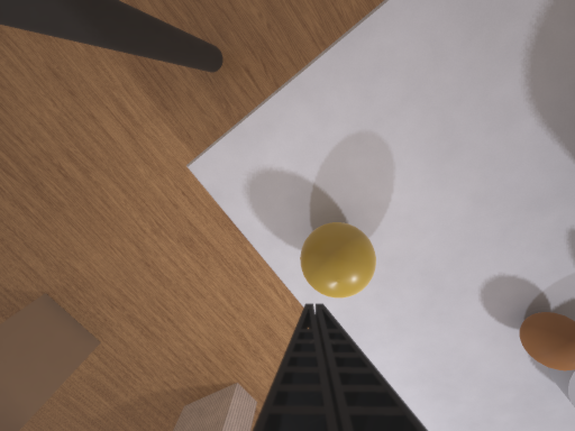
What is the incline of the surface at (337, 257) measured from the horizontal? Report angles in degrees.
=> 33
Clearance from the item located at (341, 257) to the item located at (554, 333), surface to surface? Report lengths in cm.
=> 13.8
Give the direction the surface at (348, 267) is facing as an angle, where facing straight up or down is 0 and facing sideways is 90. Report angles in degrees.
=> 24
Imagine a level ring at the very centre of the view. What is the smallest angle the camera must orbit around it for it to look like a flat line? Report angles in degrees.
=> 67
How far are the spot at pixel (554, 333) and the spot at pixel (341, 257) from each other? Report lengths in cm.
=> 17.7
